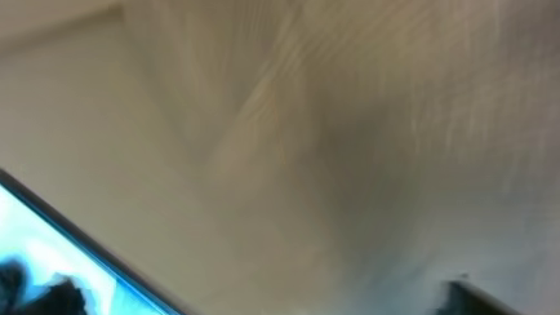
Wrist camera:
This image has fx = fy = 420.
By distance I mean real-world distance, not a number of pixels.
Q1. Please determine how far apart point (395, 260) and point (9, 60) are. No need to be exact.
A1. 87 centimetres

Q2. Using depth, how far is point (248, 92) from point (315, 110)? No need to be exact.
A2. 11 centimetres

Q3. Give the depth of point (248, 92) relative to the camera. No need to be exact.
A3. 37 centimetres

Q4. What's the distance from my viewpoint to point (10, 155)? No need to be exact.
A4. 79 centimetres

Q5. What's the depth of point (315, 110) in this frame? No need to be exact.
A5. 28 centimetres

